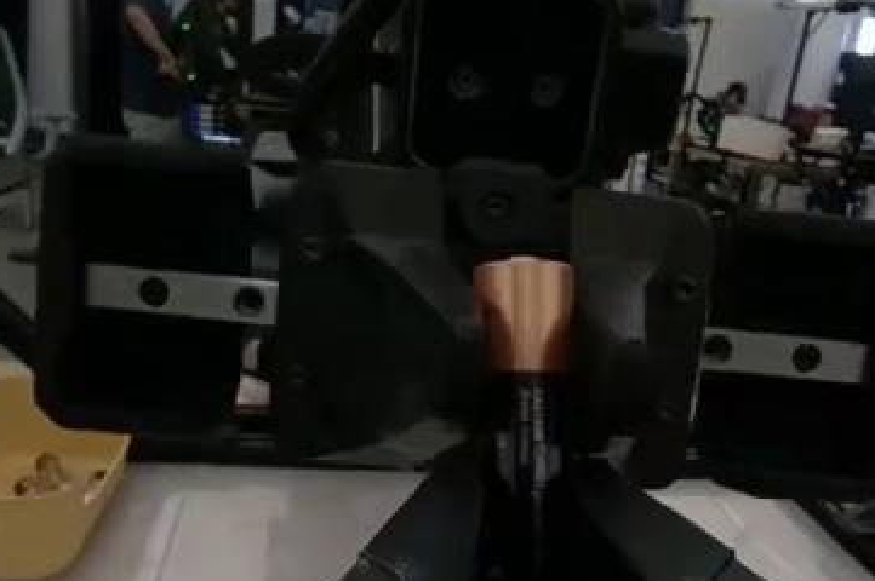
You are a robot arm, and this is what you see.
From this vantage point, how far off is the copper-topped battery? No need to be exact. -> 10 centimetres
Set the gripper width for the copper-topped battery: how wide is it? No need to be exact. -> 1 centimetre
